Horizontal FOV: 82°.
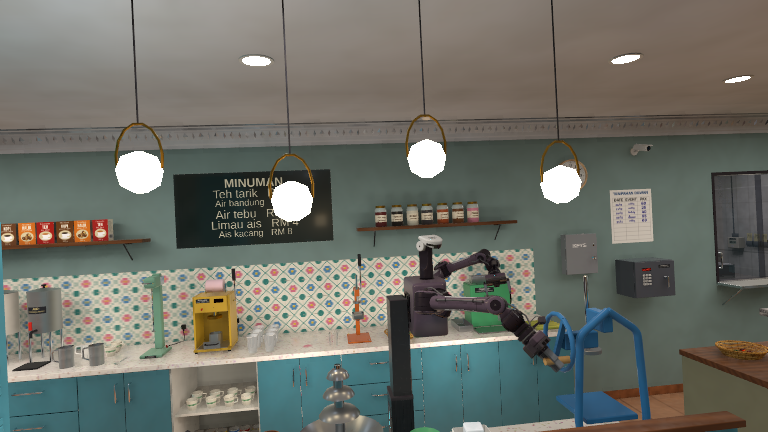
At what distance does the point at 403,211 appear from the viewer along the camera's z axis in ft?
12.93

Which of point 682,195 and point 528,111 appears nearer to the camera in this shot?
point 528,111

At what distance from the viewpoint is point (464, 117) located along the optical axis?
381.0 centimetres

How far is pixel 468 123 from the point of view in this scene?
12.840 ft

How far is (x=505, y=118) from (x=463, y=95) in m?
0.98

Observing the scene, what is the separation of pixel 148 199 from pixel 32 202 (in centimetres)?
88.3

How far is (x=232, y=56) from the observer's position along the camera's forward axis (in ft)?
7.12

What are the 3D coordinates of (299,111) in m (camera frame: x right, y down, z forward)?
(-0.631, -0.780, 3.326)

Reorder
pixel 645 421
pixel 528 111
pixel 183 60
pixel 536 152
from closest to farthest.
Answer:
pixel 645 421 → pixel 183 60 → pixel 528 111 → pixel 536 152

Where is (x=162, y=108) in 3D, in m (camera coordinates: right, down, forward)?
(-1.521, -0.738, 3.058)

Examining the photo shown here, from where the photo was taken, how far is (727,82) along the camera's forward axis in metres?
3.07

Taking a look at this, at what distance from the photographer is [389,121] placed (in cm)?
380.5

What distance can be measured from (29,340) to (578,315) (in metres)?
4.49

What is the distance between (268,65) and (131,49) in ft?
2.02

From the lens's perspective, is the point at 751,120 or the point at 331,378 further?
the point at 751,120

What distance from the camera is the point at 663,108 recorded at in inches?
150.83

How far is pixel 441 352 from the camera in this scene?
10.997 ft

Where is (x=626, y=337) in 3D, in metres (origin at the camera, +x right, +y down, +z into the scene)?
(2.279, 1.142, 4.186)

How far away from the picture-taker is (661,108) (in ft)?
12.56

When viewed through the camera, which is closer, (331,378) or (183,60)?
(331,378)

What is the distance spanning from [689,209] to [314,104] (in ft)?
12.06

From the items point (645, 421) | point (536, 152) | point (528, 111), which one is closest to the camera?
point (645, 421)

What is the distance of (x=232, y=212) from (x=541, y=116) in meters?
2.80
